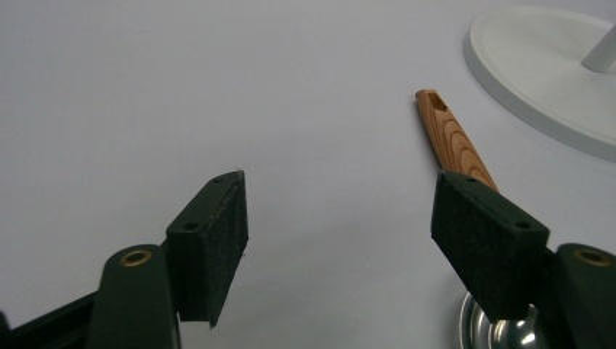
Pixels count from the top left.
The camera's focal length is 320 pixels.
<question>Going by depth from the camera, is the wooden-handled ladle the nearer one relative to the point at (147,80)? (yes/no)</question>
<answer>yes</answer>
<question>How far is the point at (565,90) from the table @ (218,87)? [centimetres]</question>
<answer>27cm</answer>
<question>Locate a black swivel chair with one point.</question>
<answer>I don't see a black swivel chair.</answer>
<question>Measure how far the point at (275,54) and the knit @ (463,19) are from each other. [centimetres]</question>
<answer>This photo doesn't show any knit.</answer>
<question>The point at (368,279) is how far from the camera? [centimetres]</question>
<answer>15cm</answer>
